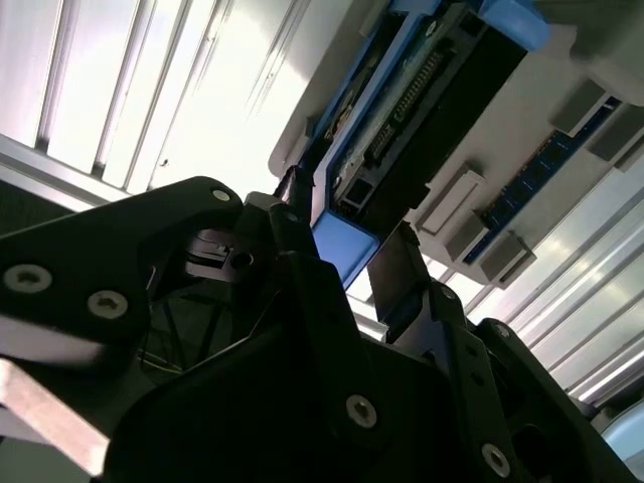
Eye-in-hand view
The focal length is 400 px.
**Question:** What's the z-distance of the spot at pixel (x=514, y=65) from the camera? (in cm)
**Answer:** Approx. 10.6 centimetres.

**Question:** Between the spot at pixel (x=399, y=373) and the spot at pixel (x=497, y=336), how far is it? (in cm)
**Answer:** Approx. 4.3 centimetres.

**Question:** Checking: how far is the spot at pixel (x=237, y=161) from my camera right now? (in cm)
**Answer:** Approx. 28.7 centimetres.

**Question:** From where this photo was taken, how far away is the spot at pixel (x=497, y=336)? (in cm)
**Answer:** Approx. 11.1 centimetres.

**Question:** camera to the spot at pixel (x=298, y=260) distance pls
(in cm)
**Answer:** Approx. 8.9 centimetres.

**Question:** What's the camera depth reading for the spot at pixel (x=110, y=301)? (in cm)
**Answer:** Approx. 6.3 centimetres.

**Question:** Please compute the straight-line distance between the spot at pixel (x=298, y=260) and the spot at pixel (x=514, y=65). (in cm)
**Answer:** Approx. 7.8 centimetres.

**Question:** How far from the camera would you say the spot at pixel (x=399, y=373) is? (in cm)
**Answer:** Approx. 8.3 centimetres.

